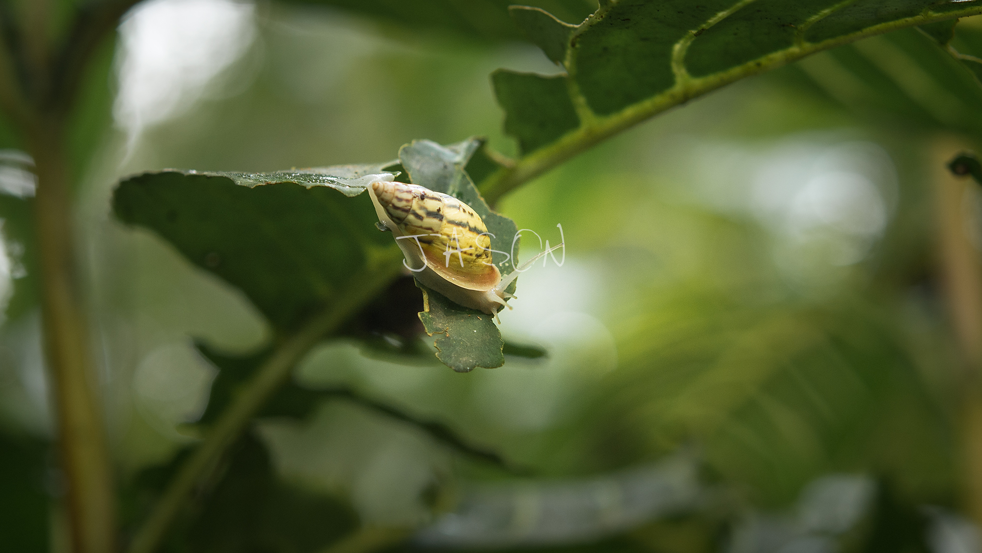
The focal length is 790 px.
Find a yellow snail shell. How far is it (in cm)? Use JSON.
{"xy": [443, 244], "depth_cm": 15.8}
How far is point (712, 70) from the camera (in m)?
0.156
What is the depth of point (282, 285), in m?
0.173
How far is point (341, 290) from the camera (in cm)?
17.1
